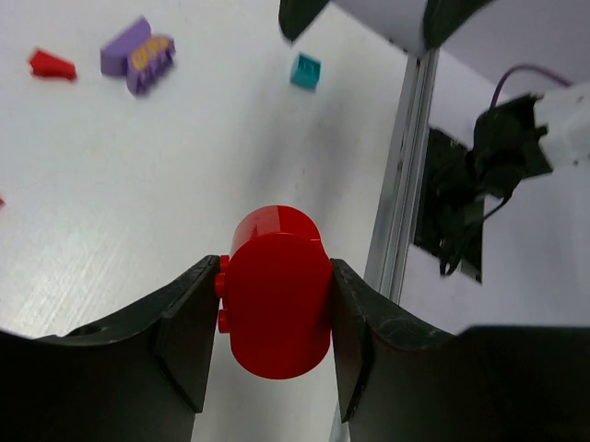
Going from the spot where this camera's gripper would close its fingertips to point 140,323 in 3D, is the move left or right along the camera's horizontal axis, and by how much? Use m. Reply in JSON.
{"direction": "left", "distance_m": 0.027}

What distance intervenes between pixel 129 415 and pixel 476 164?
0.439 m

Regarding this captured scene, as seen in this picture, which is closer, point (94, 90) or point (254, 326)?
point (254, 326)

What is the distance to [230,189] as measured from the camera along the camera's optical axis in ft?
1.212

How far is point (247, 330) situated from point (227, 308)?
1.1 cm

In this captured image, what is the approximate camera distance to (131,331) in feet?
0.243

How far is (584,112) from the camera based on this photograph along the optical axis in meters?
0.330

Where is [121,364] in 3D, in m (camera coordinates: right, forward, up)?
(-0.028, 0.060, -0.023)

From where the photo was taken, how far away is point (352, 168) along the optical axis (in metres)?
0.450

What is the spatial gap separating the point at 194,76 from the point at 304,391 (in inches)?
13.59

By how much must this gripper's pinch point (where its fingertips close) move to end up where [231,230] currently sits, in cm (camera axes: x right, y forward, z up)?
(-5.0, 20.5, 1.1)

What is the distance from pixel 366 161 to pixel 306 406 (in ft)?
0.964

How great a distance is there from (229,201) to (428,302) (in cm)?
25.8

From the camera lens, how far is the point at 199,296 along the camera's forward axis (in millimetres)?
110

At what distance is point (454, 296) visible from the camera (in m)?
0.444

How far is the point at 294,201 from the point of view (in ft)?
1.302

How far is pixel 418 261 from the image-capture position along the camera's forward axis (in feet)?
1.438

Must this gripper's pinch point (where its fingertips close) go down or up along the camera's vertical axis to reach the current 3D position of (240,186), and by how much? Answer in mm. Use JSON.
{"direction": "up", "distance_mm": 56}

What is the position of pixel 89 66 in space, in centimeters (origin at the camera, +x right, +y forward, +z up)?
(-19.4, 35.0, 15.5)

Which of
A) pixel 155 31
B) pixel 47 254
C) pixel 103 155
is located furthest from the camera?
pixel 155 31

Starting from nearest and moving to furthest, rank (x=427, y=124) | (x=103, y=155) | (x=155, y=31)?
1. (x=103, y=155)
2. (x=155, y=31)
3. (x=427, y=124)

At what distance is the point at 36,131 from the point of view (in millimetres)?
310

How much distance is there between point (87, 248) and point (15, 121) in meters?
0.128

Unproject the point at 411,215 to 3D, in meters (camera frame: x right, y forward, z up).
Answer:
(0.157, 0.458, 0.012)

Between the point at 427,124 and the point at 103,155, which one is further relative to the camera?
the point at 427,124

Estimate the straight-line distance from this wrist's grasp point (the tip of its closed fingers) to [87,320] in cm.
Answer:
20.7

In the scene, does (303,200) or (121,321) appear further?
(303,200)
